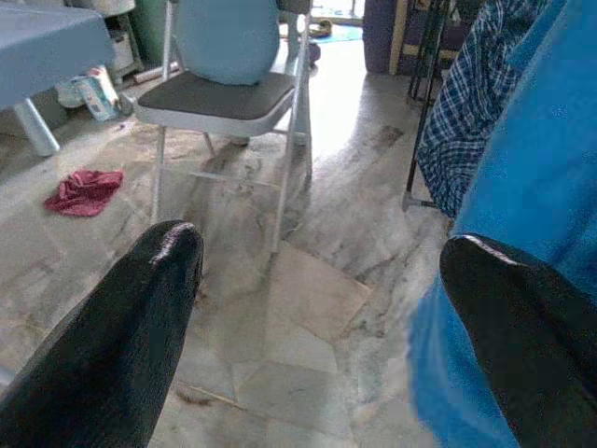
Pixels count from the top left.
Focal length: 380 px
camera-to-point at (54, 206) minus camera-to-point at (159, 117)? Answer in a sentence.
Depth difference is 32.7 cm.
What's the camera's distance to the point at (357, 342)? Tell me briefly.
About 90.2 cm.
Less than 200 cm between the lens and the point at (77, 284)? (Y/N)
Y
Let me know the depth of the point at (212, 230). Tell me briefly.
Looks like 117.0 cm.
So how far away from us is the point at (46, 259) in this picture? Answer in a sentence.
It's about 106.9 cm away.
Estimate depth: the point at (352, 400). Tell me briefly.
About 80.7 cm from the camera.
